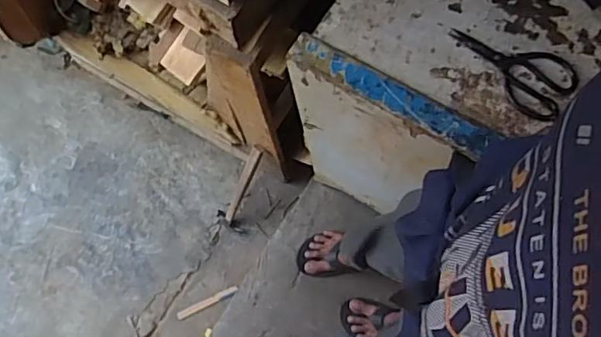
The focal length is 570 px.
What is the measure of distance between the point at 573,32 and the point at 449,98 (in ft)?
0.685

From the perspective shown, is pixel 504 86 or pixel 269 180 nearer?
pixel 504 86

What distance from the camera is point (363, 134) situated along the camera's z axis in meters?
0.972

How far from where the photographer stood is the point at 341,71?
848mm

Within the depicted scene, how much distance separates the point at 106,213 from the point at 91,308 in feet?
0.877

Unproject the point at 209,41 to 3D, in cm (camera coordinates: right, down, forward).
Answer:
(-16.9, -23.6, 105.4)

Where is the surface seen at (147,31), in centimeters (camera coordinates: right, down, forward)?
(-37.6, -33.8, 139.7)

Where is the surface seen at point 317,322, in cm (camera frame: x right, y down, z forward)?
(4.3, 38.3, 140.8)

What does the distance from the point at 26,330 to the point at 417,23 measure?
1.337 meters

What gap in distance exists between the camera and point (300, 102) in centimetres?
103.0

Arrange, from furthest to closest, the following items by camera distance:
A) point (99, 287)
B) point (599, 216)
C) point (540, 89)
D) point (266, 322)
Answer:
point (99, 287), point (266, 322), point (540, 89), point (599, 216)

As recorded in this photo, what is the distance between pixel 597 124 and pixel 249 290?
1209 millimetres

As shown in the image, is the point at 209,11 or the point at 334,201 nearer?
the point at 209,11

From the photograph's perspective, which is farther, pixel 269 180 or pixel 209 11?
pixel 269 180

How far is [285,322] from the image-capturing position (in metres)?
1.397

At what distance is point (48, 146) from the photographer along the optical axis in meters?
1.711

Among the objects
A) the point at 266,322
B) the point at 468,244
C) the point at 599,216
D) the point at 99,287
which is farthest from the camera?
the point at 99,287

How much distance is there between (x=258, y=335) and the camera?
1387 mm

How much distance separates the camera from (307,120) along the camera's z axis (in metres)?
1.099

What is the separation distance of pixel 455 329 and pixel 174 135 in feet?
4.468

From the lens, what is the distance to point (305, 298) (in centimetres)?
143.0

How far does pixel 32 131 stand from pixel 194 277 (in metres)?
0.681

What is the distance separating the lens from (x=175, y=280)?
1576 mm
